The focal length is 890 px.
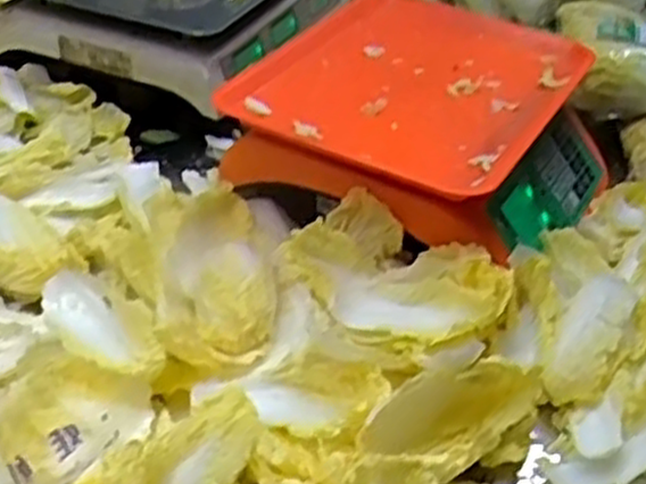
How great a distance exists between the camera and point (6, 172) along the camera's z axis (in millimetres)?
714

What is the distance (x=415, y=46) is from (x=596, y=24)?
22.8 cm

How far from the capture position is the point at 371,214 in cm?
66.8

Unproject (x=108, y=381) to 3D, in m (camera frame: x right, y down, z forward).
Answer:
(-0.134, 0.087, 0.561)

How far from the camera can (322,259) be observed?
64.4 cm

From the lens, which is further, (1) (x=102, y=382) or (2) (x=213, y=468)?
(1) (x=102, y=382)

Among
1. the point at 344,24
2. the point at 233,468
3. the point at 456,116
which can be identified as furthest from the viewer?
the point at 344,24

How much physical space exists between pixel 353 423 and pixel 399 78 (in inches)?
12.84

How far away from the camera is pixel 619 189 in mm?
753

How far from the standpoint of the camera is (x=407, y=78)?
74.2cm

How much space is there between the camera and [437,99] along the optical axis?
0.72 m

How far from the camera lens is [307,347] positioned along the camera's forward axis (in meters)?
0.57

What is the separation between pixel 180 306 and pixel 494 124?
278 mm

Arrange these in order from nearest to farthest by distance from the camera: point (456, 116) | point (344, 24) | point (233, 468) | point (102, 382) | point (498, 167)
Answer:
point (233, 468) → point (102, 382) → point (498, 167) → point (456, 116) → point (344, 24)

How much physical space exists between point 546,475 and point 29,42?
0.61 metres

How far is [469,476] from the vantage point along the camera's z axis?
54.7 cm

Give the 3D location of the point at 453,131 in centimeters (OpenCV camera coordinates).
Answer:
(10.1, -8.6, 68.3)

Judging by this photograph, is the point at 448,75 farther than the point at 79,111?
No

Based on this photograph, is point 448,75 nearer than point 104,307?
No

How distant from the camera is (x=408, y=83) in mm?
735

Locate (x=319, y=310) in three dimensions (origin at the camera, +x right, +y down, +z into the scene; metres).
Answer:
(-0.003, 0.047, 0.601)

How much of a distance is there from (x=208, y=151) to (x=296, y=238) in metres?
0.23

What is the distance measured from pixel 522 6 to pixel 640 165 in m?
0.28
